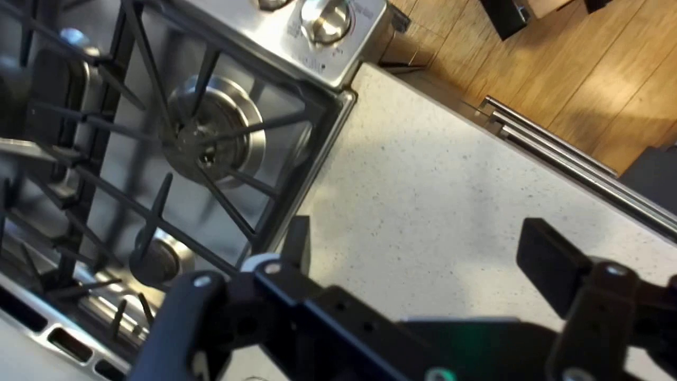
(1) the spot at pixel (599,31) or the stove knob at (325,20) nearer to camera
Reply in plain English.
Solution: The stove knob at (325,20) is nearer.
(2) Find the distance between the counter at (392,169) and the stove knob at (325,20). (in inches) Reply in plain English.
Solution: Looks like 7 inches.
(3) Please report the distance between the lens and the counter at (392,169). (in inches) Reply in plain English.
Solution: Around 17 inches.
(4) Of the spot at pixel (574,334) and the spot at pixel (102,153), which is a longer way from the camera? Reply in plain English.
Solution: That's the spot at pixel (102,153).
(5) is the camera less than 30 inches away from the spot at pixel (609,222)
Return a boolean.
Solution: True
